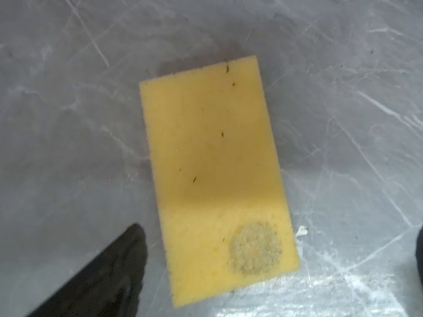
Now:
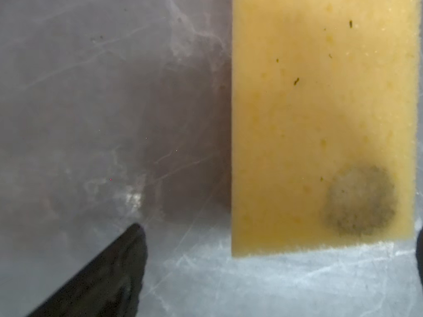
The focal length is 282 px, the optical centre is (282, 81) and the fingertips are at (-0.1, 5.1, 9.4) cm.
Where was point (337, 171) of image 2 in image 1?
[233, 231]
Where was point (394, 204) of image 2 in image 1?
[279, 245]
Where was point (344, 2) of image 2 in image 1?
[215, 122]
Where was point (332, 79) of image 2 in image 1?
[218, 172]
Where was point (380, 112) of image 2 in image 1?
[255, 184]
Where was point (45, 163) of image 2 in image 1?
[56, 268]
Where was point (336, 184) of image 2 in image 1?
[234, 240]
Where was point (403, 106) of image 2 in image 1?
[270, 176]
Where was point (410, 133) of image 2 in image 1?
[280, 193]
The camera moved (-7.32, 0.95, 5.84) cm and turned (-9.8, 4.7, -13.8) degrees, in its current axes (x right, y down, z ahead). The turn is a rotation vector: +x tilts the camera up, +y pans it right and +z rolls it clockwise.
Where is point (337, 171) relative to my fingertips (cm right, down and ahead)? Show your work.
Match in image 1: (233, 231)
Lens distortion: small
Corrected for the turn = (233, 231) rotated by (9.8, -4.7, 13.8) degrees = (186, 159)
Disparity in x = 186 - 337 = -151 px
Pixels from centre = 186 - 282 = -96 px
Depth = (focal length * move right - pixels from centre * move ahead) / disparity = (282 * (-7.32) - (-96) * 5.84) / (-151) = (-2064.24 - (-560.64)) / (-151) = -1503.6 / (-151) = 10.0 cm
Right of the camera ≈ 1.9 cm
Down from the camera ≈ 3.0 cm
Offset = (right, down, depth) - fingertips = (1.9, 3.0, 10.0) - (-0.1, 5.1, 9.4) = (2.0, -2.1, 0.6) cm
Between the fingers? maybe
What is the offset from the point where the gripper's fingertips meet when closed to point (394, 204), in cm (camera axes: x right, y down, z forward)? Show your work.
Match in image 1: (279, 245)
Lens distortion: small
Corrected for the turn = (279, 245) rotated by (9.8, -4.7, 13.8) degrees = (226, 180)
Disparity in x = 226 - 394 = -168 px
Pixels from centre = 226 - 282 = -56 px
Depth = (focal length * move right - pixels from centre * move ahead) / disparity = (282 * (-7.32) - (-56) * 5.84) / (-168) = (-2064.24 - (-327.04)) / (-168) = -1737.2 / (-168) = 10.3 cm
Right of the camera ≈ 4.1 cm
Down from the camera ≈ 4.2 cm
Offset = (right, down, depth) - fingertips = (4.1, 4.2, 10.3) - (-0.1, 5.1, 9.4) = (4.2, -0.9, 0.9) cm
Between the fingers? maybe
